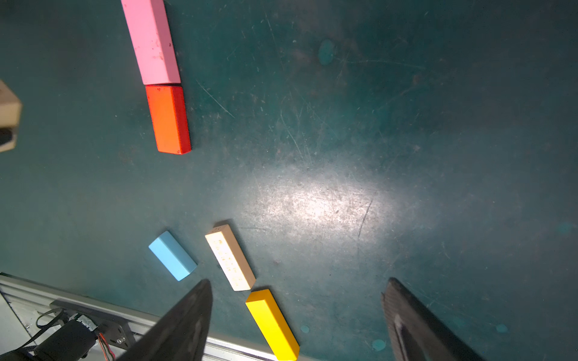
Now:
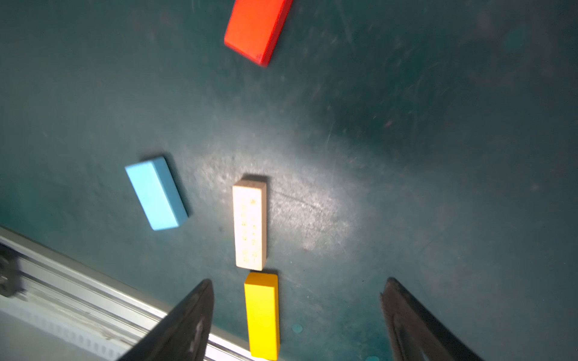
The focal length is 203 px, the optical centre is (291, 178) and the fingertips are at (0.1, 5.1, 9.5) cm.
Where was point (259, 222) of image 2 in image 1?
[231, 254]
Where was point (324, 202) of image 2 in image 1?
[270, 223]
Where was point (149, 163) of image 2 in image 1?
[158, 238]
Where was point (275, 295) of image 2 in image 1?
[270, 305]
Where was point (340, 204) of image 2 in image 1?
[281, 220]
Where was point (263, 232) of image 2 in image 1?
[240, 260]
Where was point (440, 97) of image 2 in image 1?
[301, 116]
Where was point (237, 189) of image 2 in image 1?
[208, 236]
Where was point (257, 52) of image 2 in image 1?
[176, 149]
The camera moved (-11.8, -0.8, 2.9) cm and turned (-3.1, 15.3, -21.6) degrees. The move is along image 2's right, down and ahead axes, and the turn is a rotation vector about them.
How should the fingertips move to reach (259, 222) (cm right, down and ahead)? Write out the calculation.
Same point in image 1: (231, 254)
Lens distortion: small
Without the rotation = (231, 254) rotated by (3.1, -15.3, 21.6) degrees = (142, 210)
Shift in x = 142 - 259 = -117 px
Pixels from centre = 142 - 291 = -149 px
Depth = (focal length * move right - pixels from centre * move ahead) / shift = (203 * (-11.8) - (-149) * 2.9) / (-117) = (-2395.4 - (-432.1)) / (-117) = -1963.3 / (-117) = 16.8 cm
Right of the camera = (x - centre x) * depth / focal length = (259 - 291) * 16.8 / 203 = -2.6 cm
Down from the camera = (y - centre y) * depth / focal length = (222 - 178) * 16.8 / 203 = 3.6 cm
Offset = (right, down, depth) - fingertips = (-2.6, 3.6, 16.8) - (0.1, 5.1, 9.5) = (-2.7, -1.5, 7.3) cm
Between the fingers? no
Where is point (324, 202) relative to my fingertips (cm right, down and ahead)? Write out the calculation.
Same point in image 1: (270, 223)
Lens distortion: small
Without the rotation = (270, 223) rotated by (3.1, -15.3, 21.6) degrees = (199, 193)
Shift in x = 199 - 324 = -125 px
Pixels from centre = 199 - 291 = -92 px
Depth = (focal length * move right - pixels from centre * move ahead) / shift = (203 * (-11.8) - (-92) * 2.9) / (-125) = (-2395.4 - (-266.8)) / (-125) = -2128.6 / (-125) = 17.0 cm
Right of the camera = (x - centre x) * depth / focal length = (324 - 291) * 17.0 / 203 = 2.8 cm
Down from the camera = (y - centre y) * depth / focal length = (202 - 178) * 17.0 / 203 = 2.0 cm
Offset = (right, down, depth) - fingertips = (2.8, 2.0, 17.0) - (0.1, 5.1, 9.5) = (2.7, -3.1, 7.5) cm
Between the fingers? no
